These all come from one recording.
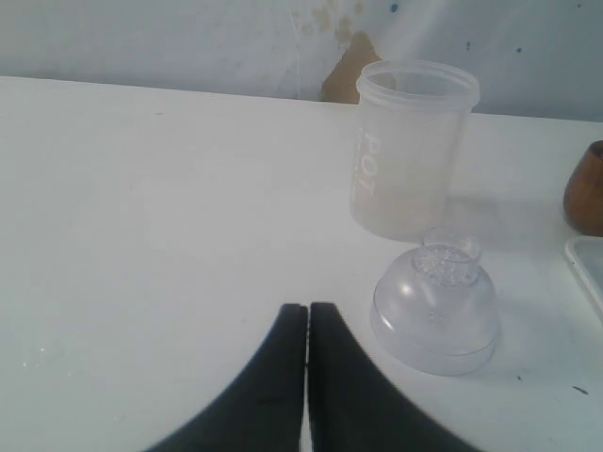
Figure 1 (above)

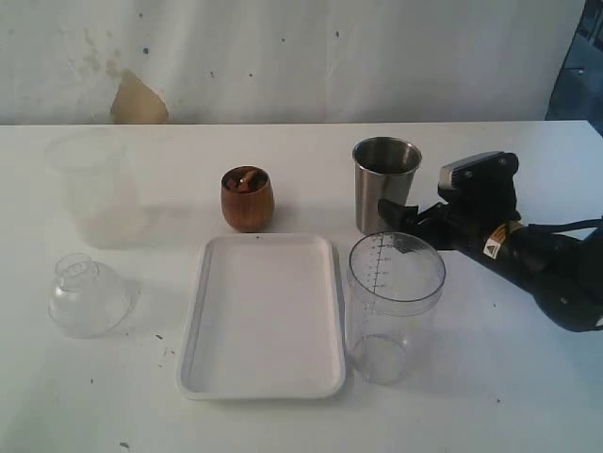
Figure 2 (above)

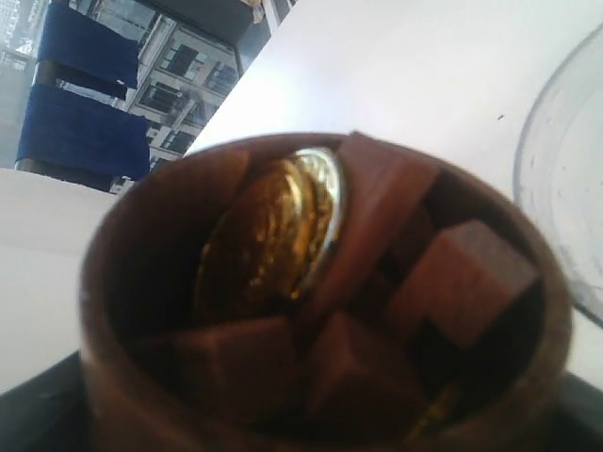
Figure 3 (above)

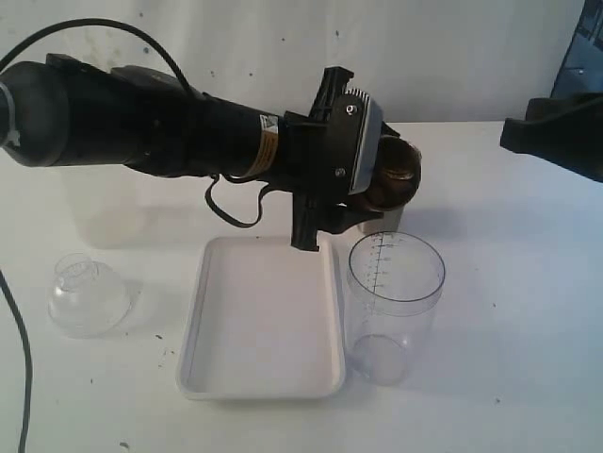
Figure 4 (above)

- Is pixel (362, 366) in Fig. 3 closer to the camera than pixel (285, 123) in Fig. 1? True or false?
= True.
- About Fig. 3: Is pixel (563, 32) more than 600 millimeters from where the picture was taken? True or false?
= False.
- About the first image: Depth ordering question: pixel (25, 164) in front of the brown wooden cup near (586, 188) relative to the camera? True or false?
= False.
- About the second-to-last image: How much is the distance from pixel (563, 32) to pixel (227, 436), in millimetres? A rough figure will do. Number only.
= 302
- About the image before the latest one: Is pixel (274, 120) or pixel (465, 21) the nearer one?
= pixel (465, 21)
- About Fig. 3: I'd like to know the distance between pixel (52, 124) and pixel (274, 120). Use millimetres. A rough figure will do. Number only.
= 789
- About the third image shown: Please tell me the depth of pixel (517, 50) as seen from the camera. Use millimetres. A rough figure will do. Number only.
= 296
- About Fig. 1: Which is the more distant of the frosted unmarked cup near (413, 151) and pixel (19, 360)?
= frosted unmarked cup near (413, 151)
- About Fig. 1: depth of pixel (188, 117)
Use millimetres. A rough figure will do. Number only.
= 638
